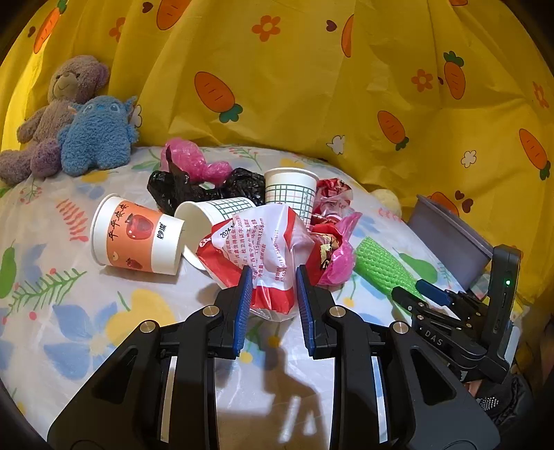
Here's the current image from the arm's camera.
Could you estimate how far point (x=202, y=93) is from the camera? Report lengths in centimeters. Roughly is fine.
44 centimeters.
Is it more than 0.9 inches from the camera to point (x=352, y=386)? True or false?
True.
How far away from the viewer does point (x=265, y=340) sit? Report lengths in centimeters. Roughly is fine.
15 centimeters.
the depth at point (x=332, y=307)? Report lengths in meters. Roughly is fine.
0.08 meters.
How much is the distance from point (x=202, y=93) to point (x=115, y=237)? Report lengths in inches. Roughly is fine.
18 inches.
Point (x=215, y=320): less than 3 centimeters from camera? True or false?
False.
